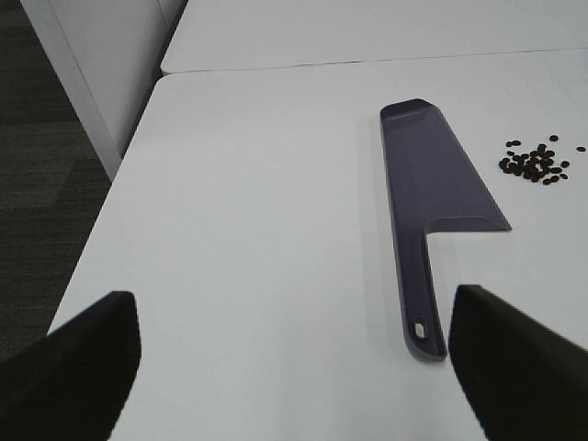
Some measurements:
What is the depth value of the dustpan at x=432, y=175?
(A) 94.0 cm
(B) 339.6 cm
(C) 178.7 cm
(D) 49.5 cm
Answer: D
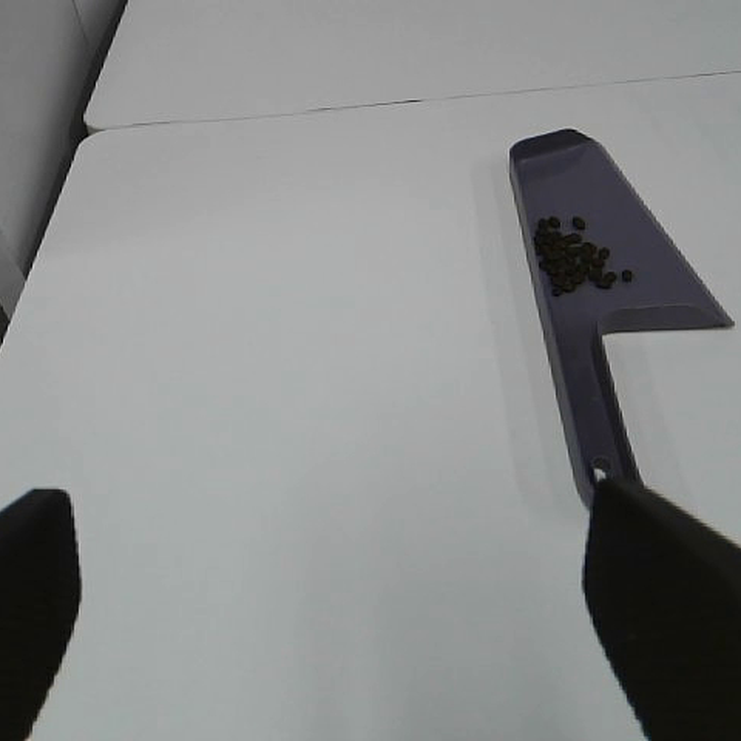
What is the depth value of the dustpan handle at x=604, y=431?
(A) 23.7 cm
(B) 42.0 cm
Answer: B
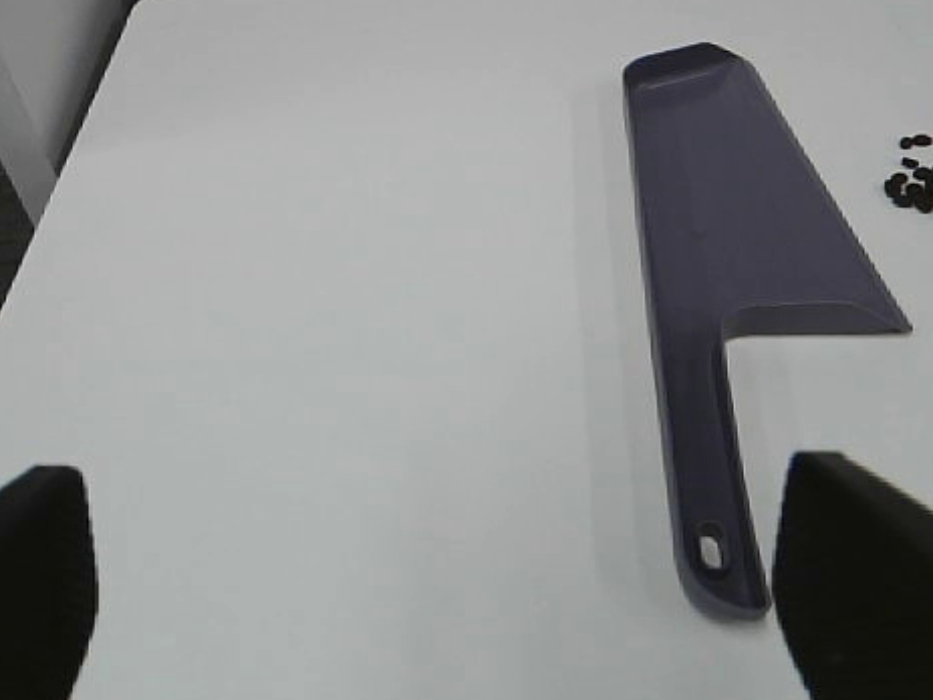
What is the depth value of the dustpan?
(A) 46.9 cm
(B) 22.8 cm
Answer: A
